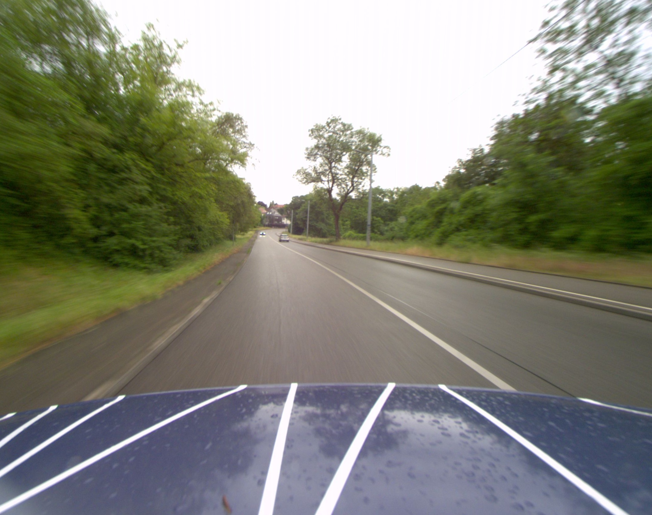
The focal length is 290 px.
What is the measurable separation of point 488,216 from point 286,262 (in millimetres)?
12373

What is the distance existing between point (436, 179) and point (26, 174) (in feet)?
204

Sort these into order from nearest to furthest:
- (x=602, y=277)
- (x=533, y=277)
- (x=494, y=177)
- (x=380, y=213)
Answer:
1. (x=602, y=277)
2. (x=533, y=277)
3. (x=494, y=177)
4. (x=380, y=213)

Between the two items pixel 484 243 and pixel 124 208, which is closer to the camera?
pixel 124 208

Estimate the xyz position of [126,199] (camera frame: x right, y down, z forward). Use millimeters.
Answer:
(-7021, -2022, 9263)

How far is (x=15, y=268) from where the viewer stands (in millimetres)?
6290

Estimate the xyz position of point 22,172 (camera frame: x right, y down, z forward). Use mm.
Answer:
(-5567, -1540, 4611)

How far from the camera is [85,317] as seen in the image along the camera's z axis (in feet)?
13.9

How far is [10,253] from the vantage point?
21.6ft

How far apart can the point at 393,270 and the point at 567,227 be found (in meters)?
7.41

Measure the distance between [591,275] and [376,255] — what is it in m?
11.2

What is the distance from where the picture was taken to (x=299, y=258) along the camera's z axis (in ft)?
62.9

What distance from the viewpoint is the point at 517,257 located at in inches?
487

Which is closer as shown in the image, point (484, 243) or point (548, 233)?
point (548, 233)

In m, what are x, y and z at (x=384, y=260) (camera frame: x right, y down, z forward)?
(2.95, 0.11, 15.65)

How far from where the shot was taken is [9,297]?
5.20 m

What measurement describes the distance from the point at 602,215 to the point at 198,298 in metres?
15.6

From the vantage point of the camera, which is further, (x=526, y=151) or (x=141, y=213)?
(x=526, y=151)

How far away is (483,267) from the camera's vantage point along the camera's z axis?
42.0ft

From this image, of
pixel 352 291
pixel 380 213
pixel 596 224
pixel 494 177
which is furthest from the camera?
pixel 380 213

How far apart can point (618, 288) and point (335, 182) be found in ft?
110

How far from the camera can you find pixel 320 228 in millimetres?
62529

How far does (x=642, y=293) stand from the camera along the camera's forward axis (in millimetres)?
7713
